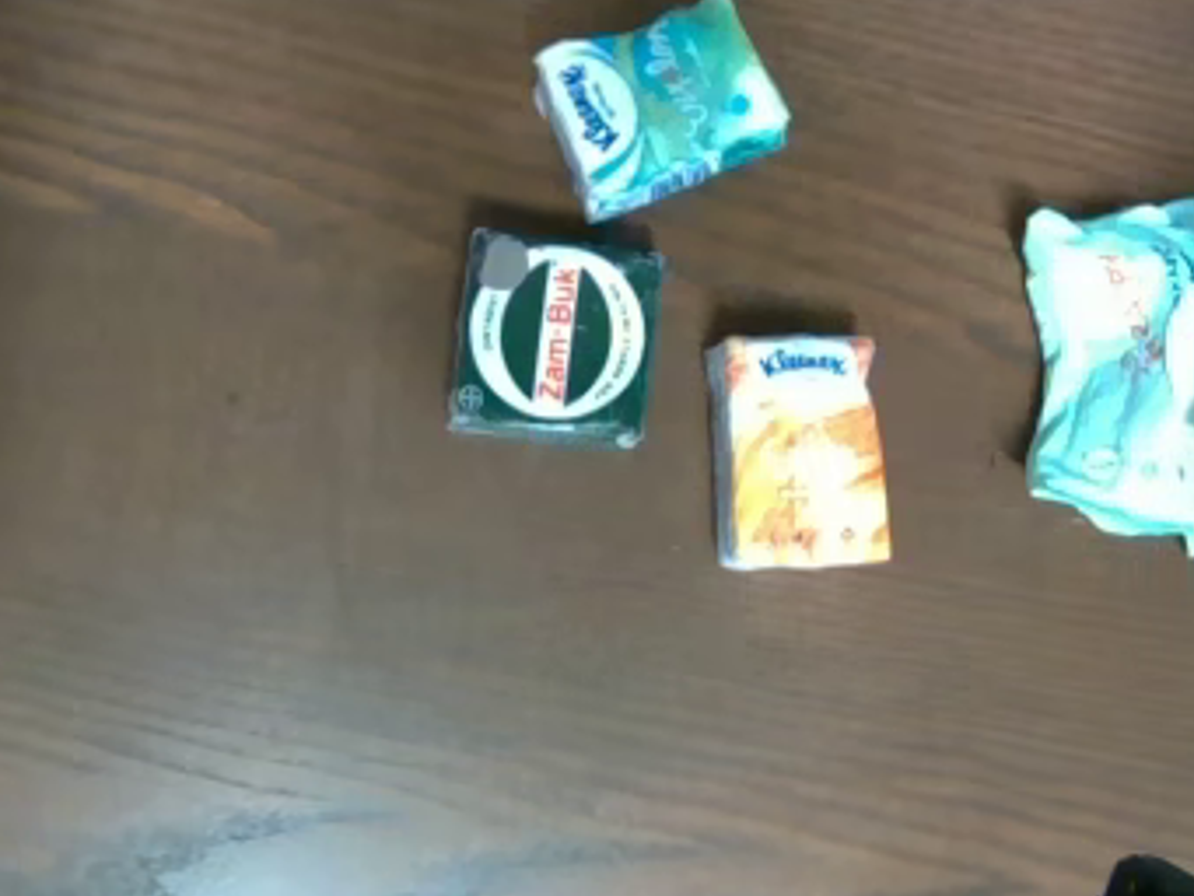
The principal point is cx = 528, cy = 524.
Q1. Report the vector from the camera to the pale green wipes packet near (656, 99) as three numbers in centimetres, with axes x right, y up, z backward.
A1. (3.9, 13.4, -35.7)

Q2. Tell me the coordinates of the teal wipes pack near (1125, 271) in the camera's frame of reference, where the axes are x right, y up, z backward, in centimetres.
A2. (20.1, 8.6, -38.2)

